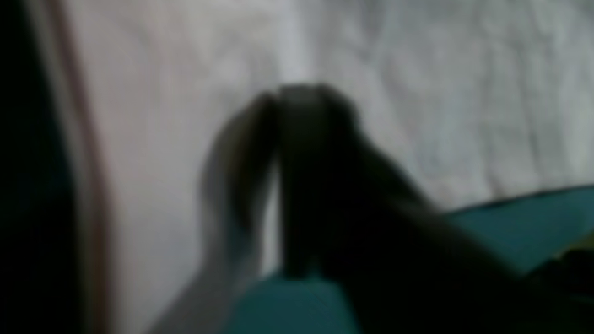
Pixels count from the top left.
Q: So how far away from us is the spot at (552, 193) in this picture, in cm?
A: It's about 19.5 centimeters away.
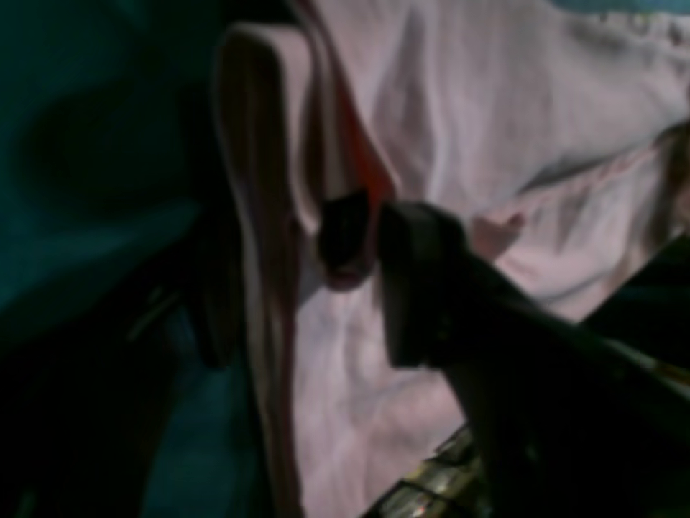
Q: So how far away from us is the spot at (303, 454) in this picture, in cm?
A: It's about 15.1 centimeters away.
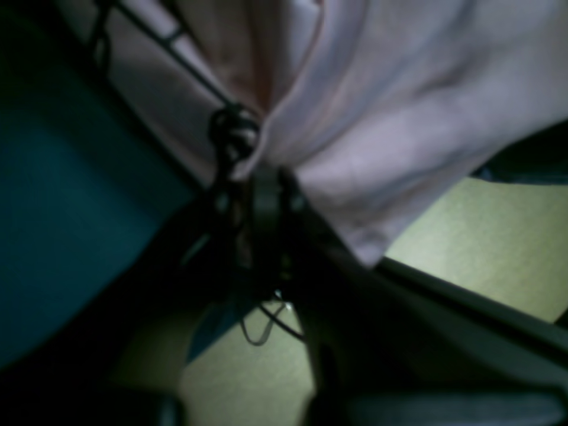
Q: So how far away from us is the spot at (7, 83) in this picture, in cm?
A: It's about 9.8 centimeters away.
